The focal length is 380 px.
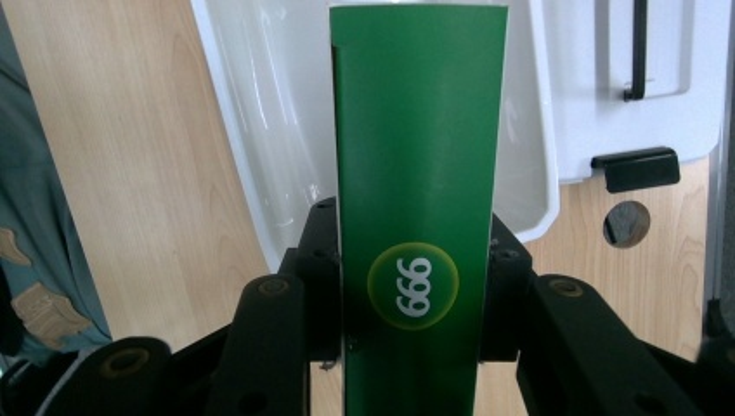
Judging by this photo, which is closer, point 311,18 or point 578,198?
point 311,18

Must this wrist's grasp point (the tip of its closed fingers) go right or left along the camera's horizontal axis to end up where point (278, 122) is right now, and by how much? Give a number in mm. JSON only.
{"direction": "left", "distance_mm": 84}

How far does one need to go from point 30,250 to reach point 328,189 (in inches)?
11.95

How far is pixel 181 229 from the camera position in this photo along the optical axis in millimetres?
338

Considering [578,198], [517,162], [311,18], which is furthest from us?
[578,198]

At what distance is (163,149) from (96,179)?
64mm

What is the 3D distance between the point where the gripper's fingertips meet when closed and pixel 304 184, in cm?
23.4

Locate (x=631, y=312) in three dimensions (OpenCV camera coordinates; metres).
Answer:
(0.279, 0.111, 0.394)

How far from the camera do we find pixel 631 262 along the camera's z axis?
381 millimetres

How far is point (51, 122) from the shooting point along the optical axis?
0.31 metres

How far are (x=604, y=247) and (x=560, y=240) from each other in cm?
4.8

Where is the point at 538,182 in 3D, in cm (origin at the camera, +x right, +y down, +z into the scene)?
(10.5, -1.5, 23.1)

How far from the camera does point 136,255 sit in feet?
1.11

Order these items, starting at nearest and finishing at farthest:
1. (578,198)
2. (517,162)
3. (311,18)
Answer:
(517,162) < (311,18) < (578,198)

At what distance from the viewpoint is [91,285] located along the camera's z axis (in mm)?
373

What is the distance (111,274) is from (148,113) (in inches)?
5.89

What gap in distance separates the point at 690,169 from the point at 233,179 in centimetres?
43.4

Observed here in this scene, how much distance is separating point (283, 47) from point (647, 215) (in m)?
0.38

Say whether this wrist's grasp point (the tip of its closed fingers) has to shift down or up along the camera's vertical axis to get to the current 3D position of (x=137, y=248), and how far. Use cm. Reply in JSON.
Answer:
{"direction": "down", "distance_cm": 3.1}

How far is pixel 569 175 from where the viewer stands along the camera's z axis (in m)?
0.33

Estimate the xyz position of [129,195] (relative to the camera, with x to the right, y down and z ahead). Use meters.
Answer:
(-0.208, -0.011, 0.328)

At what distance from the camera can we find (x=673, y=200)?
370mm

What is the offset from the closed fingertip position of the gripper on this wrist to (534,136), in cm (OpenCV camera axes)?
(9.3, -5.0, 11.4)

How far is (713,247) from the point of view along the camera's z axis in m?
0.39

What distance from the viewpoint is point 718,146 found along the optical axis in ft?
1.18

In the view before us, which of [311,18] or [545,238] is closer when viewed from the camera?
[311,18]

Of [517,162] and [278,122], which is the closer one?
[517,162]
